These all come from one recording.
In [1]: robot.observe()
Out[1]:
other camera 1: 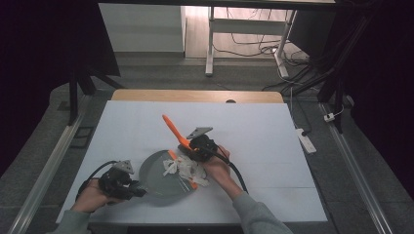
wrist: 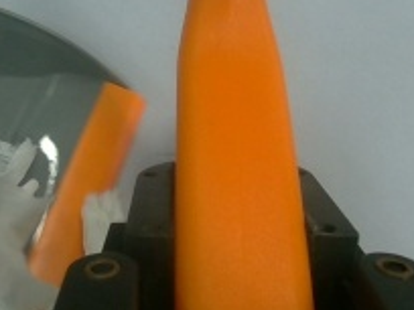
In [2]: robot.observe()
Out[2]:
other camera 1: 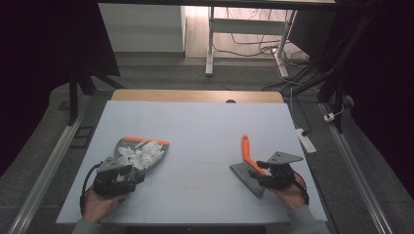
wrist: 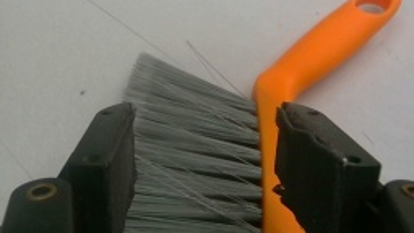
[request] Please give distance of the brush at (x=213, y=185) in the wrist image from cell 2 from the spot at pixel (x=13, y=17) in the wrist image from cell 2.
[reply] Roughly 0.164 meters.
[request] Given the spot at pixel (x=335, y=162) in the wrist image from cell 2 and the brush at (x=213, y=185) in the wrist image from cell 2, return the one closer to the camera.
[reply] Looks like the spot at pixel (x=335, y=162) in the wrist image from cell 2.
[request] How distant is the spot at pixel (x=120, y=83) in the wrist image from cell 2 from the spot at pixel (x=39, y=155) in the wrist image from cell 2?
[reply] I'd say 0.054 meters.
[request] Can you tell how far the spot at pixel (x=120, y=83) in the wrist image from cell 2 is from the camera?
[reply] I'd estimate 0.181 meters.
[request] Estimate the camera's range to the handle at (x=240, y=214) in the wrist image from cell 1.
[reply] About 0.078 meters from the camera.
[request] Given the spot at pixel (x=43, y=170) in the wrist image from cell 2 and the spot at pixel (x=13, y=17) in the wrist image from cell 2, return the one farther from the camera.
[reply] The spot at pixel (x=13, y=17) in the wrist image from cell 2 is the more distant one.
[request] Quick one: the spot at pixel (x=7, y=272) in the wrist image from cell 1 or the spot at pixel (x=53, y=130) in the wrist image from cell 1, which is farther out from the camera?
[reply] The spot at pixel (x=53, y=130) in the wrist image from cell 1 is farther.
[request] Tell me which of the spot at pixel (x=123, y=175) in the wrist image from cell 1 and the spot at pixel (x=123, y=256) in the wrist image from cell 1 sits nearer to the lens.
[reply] I'd say the spot at pixel (x=123, y=256) in the wrist image from cell 1.
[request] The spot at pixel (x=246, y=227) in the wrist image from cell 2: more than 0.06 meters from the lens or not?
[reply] yes
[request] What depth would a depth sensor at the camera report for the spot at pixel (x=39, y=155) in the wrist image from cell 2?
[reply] Close to 0.156 meters.
